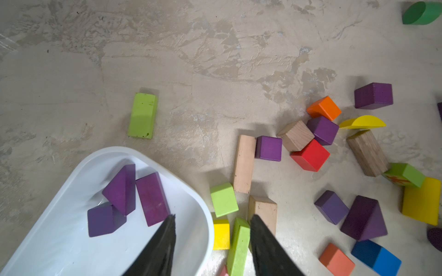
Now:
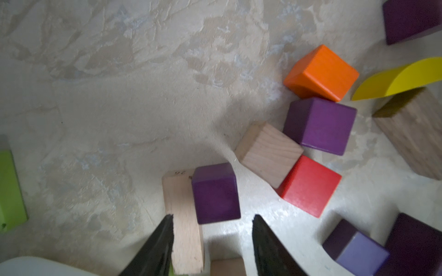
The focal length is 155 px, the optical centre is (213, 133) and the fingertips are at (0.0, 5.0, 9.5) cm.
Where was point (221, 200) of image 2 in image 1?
[273, 149]
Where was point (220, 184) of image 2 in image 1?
[274, 140]
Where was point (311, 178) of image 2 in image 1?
[316, 150]
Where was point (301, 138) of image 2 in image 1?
[314, 131]
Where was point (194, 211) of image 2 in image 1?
[253, 156]
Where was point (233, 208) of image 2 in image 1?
[277, 154]
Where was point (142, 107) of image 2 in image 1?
[235, 99]
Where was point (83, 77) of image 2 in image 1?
[210, 76]
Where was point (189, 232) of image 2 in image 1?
[247, 168]
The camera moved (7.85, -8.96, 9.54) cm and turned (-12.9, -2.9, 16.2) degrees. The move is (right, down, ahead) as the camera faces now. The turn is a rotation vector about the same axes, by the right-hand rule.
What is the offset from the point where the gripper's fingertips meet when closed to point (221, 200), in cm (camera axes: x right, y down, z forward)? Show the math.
Same point in image 1: (273, 149)
Lens distortion: small
Without the rotation = (273, 149) rotated by (12.9, 2.9, -16.2) degrees = (280, 95)
Parallax in y = 95 − 200 = -105 px
Pixels from centre = 95 − 133 = -38 px
Depth = (focal length × move down − pixels from centre × move ahead) ÷ parallax = (155 × (-8.96) − (-38) × 9.54) ÷ (-105) = (-1388.8 − (-362.52)) ÷ (-105) = -1026.28 ÷ (-105) = 9.8 cm
Right of the camera ≈ 0.5 cm
Down from the camera ≈ 3.9 cm
From the fingertips = (right, down, depth) − fingertips = (0.5, 3.9, 9.8) − (0.0, 5.0, 9.5) = (0.5, -1.1, 0.3) cm
If I closed now, would that point be between the fingertips? maybe
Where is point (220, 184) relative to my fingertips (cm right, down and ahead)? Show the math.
Same point in image 1: (274, 140)
Lens distortion: small
Without the rotation = (274, 140) rotated by (12.9, 2.9, -16.2) degrees = (280, 85)
Parallax in y = 85 − 184 = -99 px
Pixels from centre = 85 − 133 = -48 px
Depth = (focal length × move down − pixels from centre × move ahead) ÷ parallax = (155 × (-8.96) − (-48) × 9.54) ÷ (-99) = (-1388.8 − (-457.92)) ÷ (-99) = -930.88 ÷ (-99) = 9.4 cm
Right of the camera ≈ 0.4 cm
Down from the camera ≈ 2.9 cm
From the fingertips = (right, down, depth) − fingertips = (0.4, 2.9, 9.4) − (0.0, 5.0, 9.5) = (0.4, -2.1, -0.1) cm
If I closed now, would that point be between the fingertips? no
